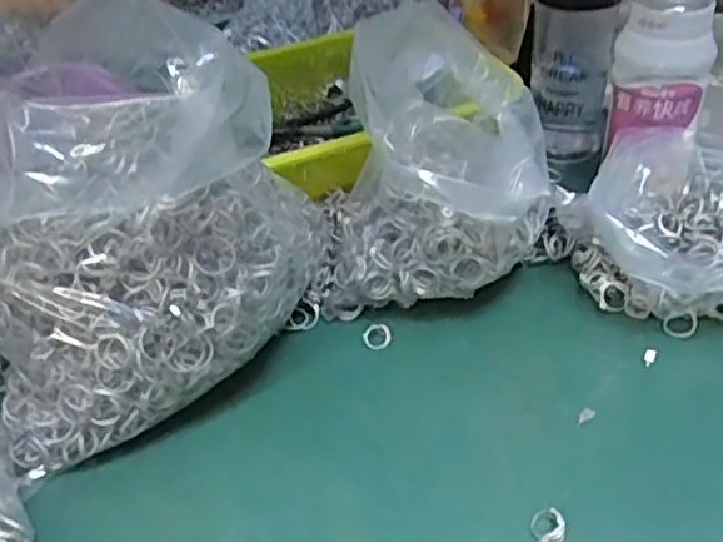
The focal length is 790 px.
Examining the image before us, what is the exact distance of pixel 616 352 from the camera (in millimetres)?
520

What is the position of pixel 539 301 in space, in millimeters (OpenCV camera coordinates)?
(127, 21, 567)

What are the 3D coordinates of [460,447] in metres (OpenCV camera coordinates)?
(0.059, 0.105, 0.475)

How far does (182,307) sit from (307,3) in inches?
21.64

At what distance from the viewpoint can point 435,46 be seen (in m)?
0.54

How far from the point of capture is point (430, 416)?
0.49 metres

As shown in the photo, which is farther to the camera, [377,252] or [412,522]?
[377,252]

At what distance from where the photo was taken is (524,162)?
0.46 m

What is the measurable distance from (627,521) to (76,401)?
306 mm

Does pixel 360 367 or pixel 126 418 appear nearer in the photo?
pixel 126 418

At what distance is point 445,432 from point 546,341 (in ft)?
0.34

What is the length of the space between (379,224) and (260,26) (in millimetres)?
439

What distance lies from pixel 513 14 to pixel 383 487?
0.56 m

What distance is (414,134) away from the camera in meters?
0.46

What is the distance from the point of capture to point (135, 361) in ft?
1.39

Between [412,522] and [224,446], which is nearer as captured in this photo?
[412,522]

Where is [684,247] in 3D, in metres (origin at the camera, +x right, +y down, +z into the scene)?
(0.216, -0.016, 0.535)

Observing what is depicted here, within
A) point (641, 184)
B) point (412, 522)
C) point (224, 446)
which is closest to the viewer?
point (412, 522)

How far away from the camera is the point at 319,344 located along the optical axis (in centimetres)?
54.4

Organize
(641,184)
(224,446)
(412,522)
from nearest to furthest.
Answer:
(412,522)
(224,446)
(641,184)

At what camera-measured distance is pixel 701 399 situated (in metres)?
0.49

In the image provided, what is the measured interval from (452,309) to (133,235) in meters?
0.24

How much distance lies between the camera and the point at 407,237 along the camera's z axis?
523 millimetres
